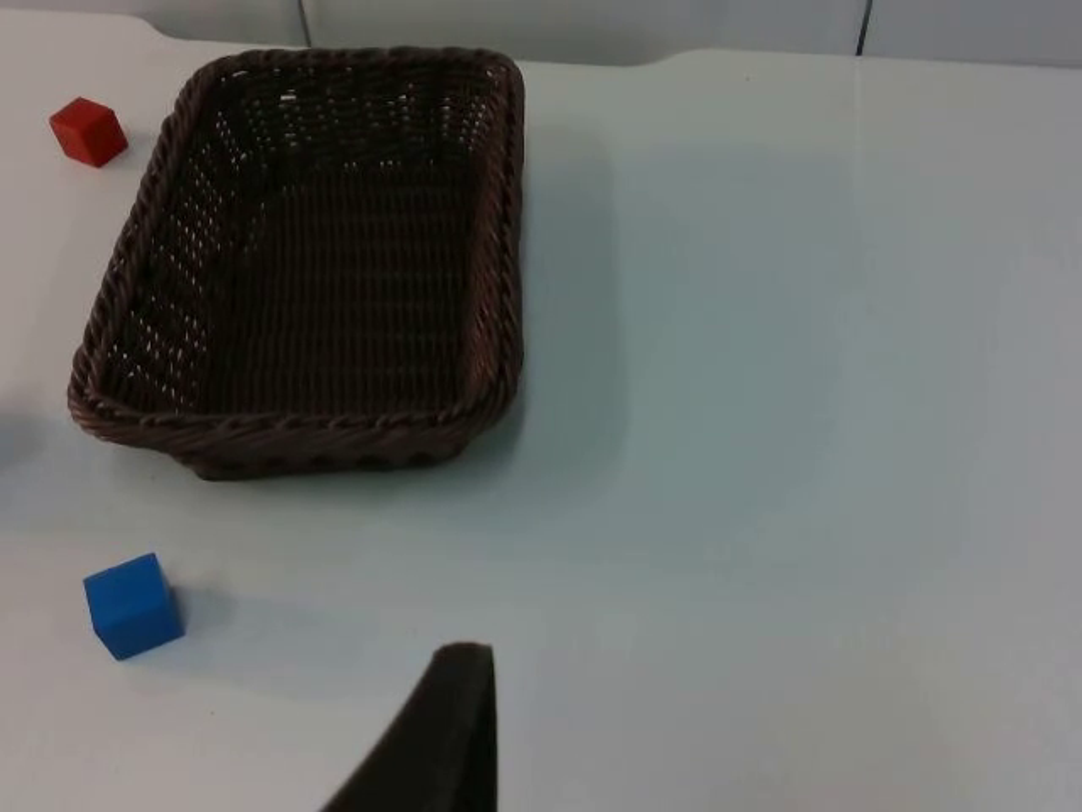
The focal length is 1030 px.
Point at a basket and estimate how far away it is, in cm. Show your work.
Location: (499, 219)
Edges: (109, 262), (520, 265)
Span in pixels = √((520 - 109)² + (265 - 262)²) = 411 px
Real span ≈ 19.1 cm
Distance = focal length × real span / span in pixels = 1030 × 19.1 / 411 = 47.9 cm
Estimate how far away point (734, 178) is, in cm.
62.9
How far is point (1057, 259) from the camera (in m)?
0.572
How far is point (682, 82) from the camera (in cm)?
70.0
